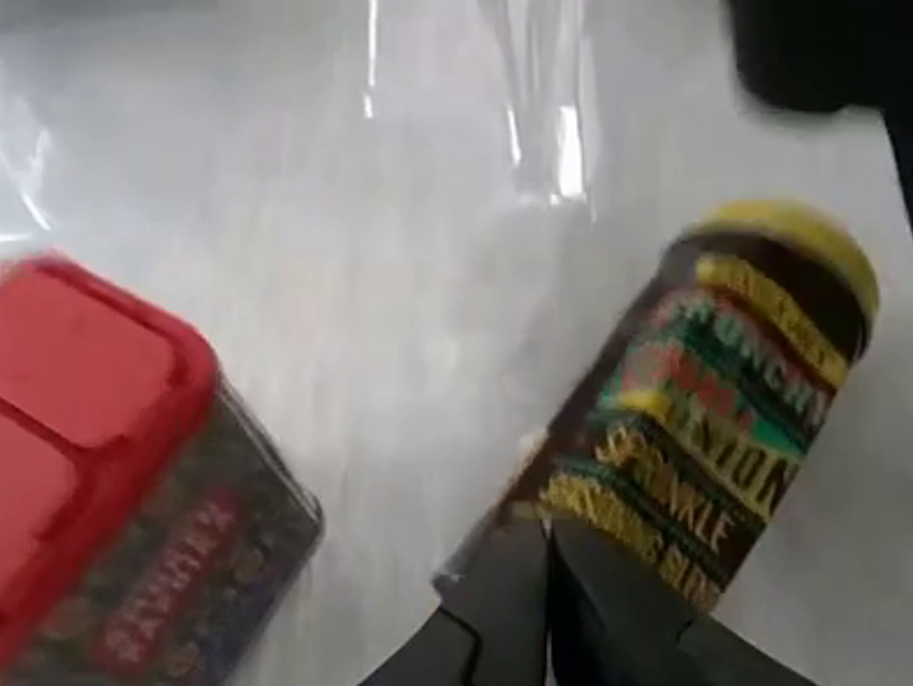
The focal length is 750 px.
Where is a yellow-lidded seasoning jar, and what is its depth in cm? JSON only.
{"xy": [680, 436], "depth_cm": 13.5}
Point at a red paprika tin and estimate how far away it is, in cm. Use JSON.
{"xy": [38, 541], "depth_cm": 10.4}
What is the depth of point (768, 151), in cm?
22.9
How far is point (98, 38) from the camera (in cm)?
26.8
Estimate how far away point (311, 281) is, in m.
0.218
